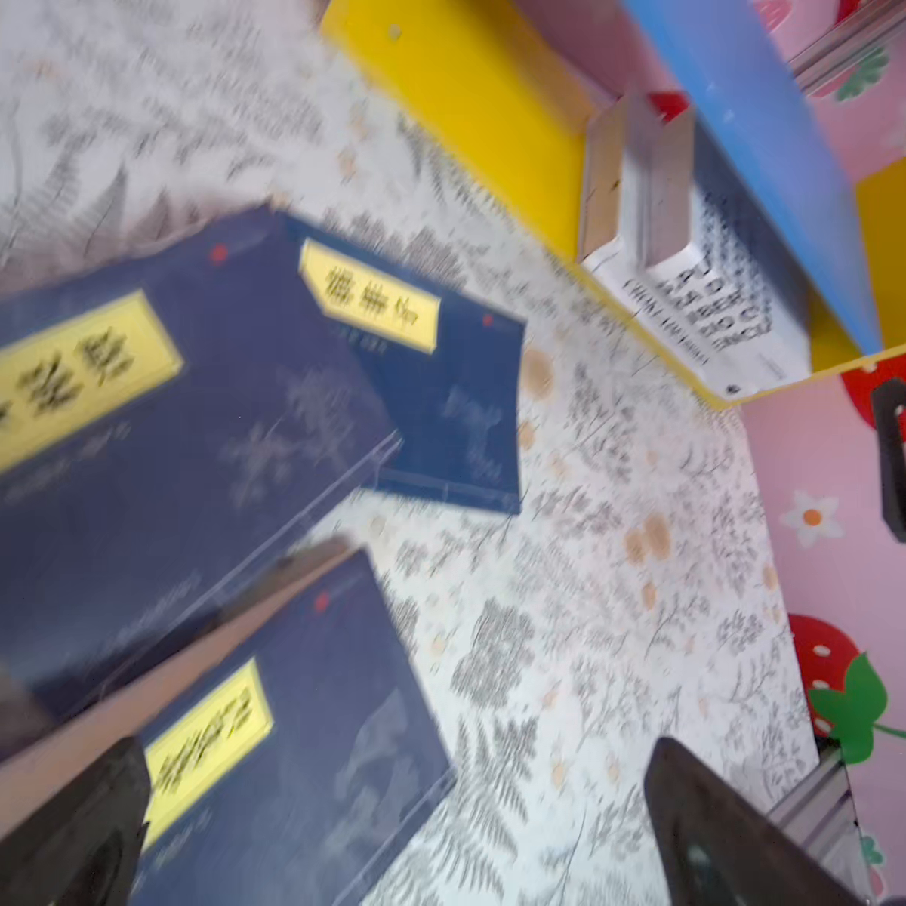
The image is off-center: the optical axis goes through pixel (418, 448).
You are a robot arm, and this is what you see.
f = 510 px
vector from the fingertips to the navy book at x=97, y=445, camera axes (x right, y down, z forward), in centimetres?
(-10.7, -6.1, 8.7)

